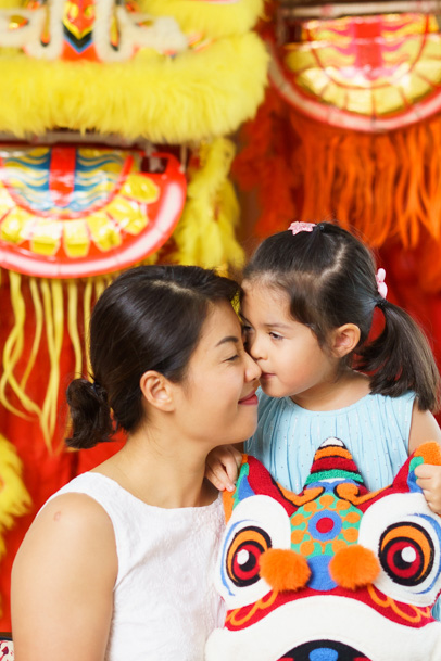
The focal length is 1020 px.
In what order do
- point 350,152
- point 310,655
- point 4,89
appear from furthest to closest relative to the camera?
1. point 350,152
2. point 4,89
3. point 310,655

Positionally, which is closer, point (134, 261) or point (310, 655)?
point (310, 655)

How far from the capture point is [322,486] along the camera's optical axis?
1127mm

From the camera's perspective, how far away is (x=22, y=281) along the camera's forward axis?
1.84 meters

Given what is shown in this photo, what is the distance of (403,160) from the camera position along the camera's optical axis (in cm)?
202

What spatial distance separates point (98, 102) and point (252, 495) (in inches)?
31.9

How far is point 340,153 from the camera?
2.03 m

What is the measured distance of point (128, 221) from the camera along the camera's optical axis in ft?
5.90

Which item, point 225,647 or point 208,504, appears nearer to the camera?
point 225,647

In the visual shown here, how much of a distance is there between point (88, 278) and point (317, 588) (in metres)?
0.93

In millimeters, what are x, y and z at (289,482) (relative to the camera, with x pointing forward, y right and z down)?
(1293, 87, 192)

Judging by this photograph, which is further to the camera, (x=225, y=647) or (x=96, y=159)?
(x=96, y=159)

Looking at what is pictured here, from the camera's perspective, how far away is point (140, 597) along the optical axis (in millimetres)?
1132

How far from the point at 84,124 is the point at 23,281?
32 centimetres

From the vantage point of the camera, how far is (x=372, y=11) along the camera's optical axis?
1.99 m

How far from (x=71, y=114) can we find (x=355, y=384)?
28.0 inches

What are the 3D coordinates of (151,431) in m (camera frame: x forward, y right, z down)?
(1.21, -0.08, 0.12)

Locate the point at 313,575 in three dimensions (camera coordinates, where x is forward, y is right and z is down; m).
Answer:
(1.06, 0.10, 0.25)

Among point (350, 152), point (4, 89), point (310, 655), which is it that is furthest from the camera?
point (350, 152)

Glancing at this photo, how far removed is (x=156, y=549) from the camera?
1.16 metres

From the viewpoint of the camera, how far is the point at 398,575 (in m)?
1.05

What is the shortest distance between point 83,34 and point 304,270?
729mm

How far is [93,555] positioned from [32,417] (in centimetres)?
80
